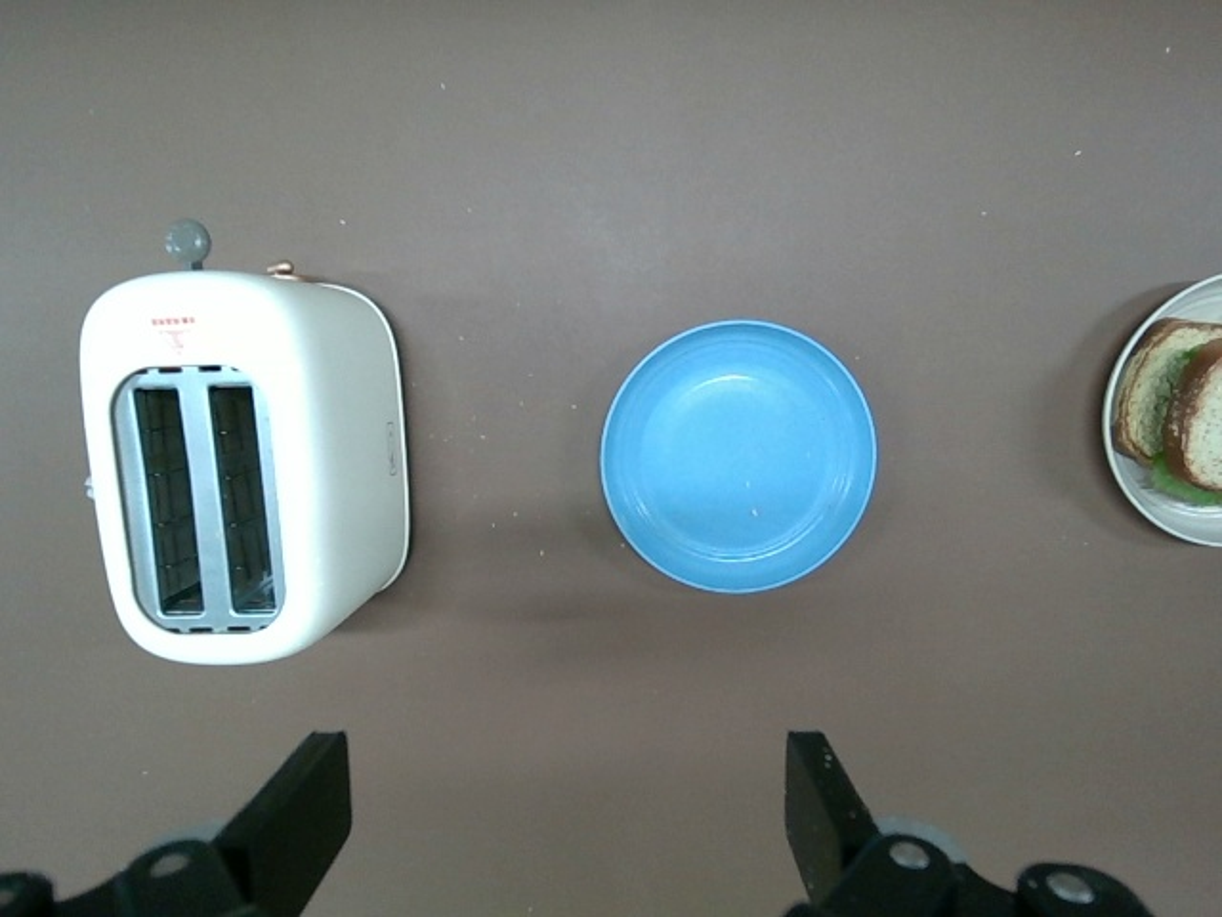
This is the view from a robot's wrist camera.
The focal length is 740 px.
Before I do anything, I need to know how wide the blue plate is. Measure in centimetres. No need to be exact. Number only.
Answer:
20
Guess how far the bread slice at 1156,362 is from the lens. Measure in centimetres. No need to be exact. Number only.
Answer:
51
